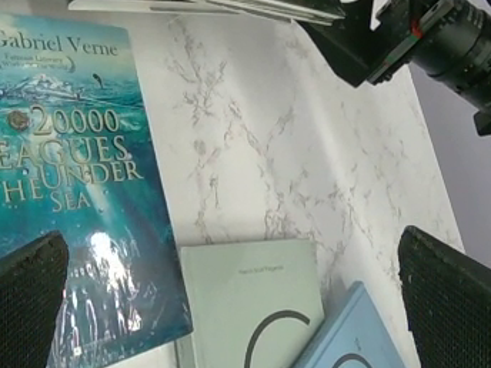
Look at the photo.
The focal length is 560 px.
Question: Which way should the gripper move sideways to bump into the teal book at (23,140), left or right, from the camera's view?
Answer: left

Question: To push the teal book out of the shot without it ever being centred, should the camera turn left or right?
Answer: right

